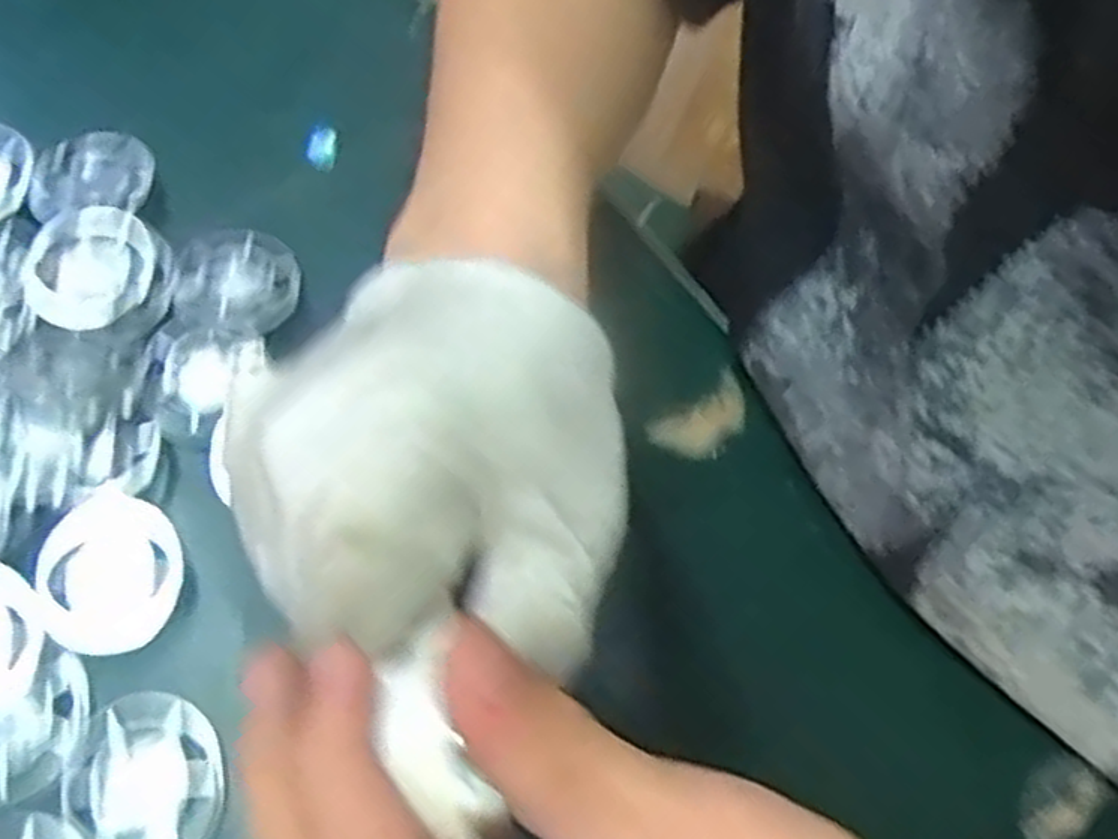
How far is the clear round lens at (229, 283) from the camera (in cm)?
34.4
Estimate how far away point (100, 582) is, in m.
0.29
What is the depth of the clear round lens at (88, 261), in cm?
33.9
